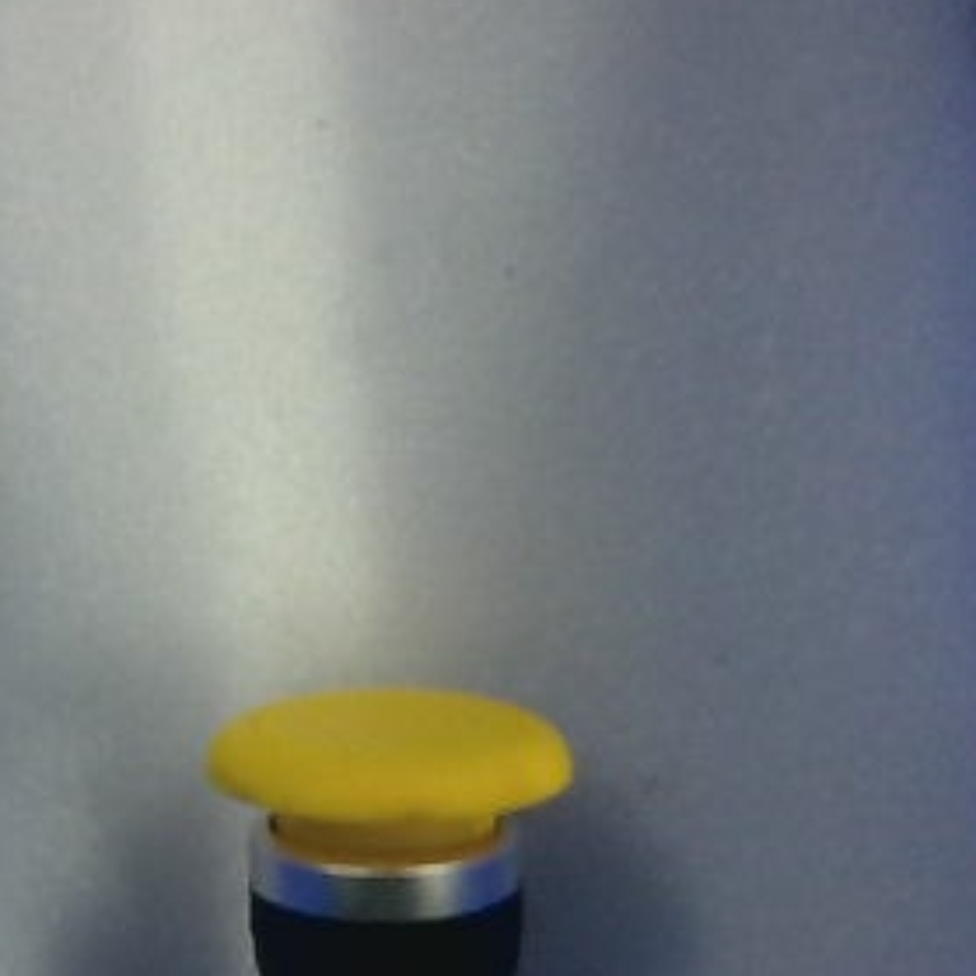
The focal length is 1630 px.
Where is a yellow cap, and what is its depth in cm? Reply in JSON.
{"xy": [369, 771], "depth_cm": 16.9}
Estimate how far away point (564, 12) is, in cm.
18.9
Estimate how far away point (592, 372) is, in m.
0.192
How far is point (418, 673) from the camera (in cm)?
19.4
